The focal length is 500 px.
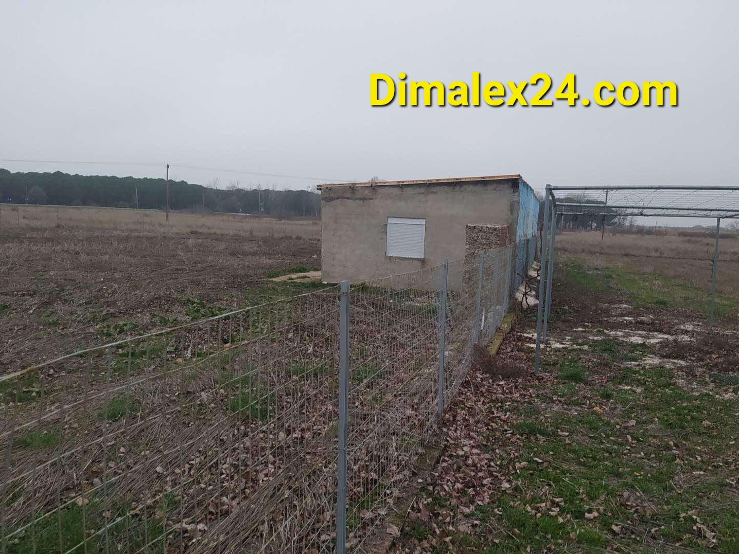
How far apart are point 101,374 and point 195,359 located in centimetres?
467

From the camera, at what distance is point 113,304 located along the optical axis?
10712 millimetres

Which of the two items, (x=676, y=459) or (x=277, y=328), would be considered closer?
(x=277, y=328)

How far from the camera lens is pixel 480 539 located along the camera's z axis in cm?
348

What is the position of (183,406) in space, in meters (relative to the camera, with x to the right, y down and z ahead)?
(-0.69, 0.48, 1.87)

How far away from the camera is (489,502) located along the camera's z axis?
3940 millimetres

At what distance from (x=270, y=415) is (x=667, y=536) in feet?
10.3

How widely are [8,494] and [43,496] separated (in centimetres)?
26

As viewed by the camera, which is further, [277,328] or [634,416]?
[634,416]

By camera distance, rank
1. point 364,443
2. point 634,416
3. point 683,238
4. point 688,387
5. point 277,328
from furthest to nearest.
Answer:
point 683,238, point 688,387, point 634,416, point 364,443, point 277,328

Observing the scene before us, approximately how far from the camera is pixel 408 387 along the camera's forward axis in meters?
4.47

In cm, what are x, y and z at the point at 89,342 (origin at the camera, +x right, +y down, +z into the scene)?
(-440, 103, 793)

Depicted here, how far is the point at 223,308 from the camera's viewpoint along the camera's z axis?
35.1 feet

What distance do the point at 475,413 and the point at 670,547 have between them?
2479 millimetres

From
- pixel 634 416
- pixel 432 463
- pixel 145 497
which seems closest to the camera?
pixel 145 497

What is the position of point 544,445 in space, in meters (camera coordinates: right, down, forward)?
(1.76, 1.70, 4.96)

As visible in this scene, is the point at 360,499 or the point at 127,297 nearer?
the point at 360,499

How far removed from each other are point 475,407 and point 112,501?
4.74 meters

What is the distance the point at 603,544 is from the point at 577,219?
59.4 feet

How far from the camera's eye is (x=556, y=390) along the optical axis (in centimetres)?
664

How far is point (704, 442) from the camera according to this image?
512cm

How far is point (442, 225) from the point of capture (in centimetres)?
1379

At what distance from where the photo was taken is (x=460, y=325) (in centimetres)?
616
